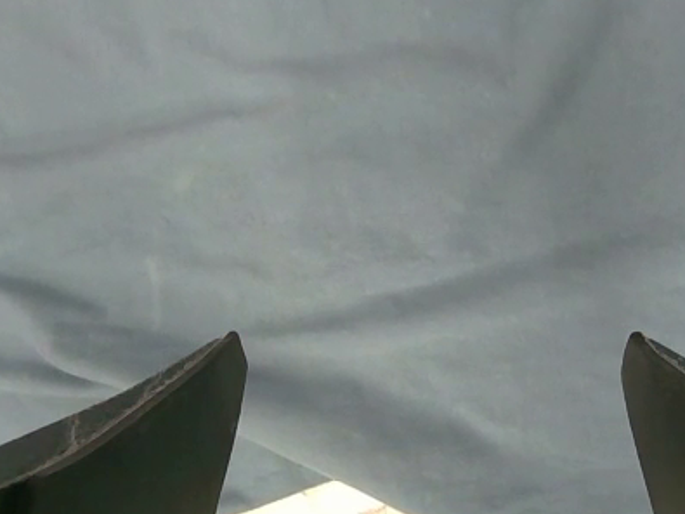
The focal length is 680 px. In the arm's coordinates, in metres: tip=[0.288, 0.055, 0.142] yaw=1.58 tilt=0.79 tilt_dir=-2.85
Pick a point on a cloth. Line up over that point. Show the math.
Cloth: pixel (429, 118)
Where the gripper would land: (518, 276)
Gap right in the picture ~ -0.036 m
Gap up in the picture ~ 0.063 m
Picture right, in the arm's axes = (cos(yaw), sin(yaw)) = (cos(1.58), sin(1.58)) = (-0.009, 1.000)
Picture up, in the arm's axes = (-sin(yaw), cos(yaw)) = (-1.000, -0.009)
Move = gap right * picture right + gap up * picture up = -0.036 * (-0.009, 1.000) + 0.063 * (-1.000, -0.009) = (-0.063, -0.037) m
New position = tip + move = (0.288, 0.055) + (-0.063, -0.037) = (0.225, 0.018) m
Length of the move = sqrt((-0.063)**2 + (-0.037)**2) = 0.073 m
Lined up before the move (within 0.02 m)? 0.073 >= 0.02, so no
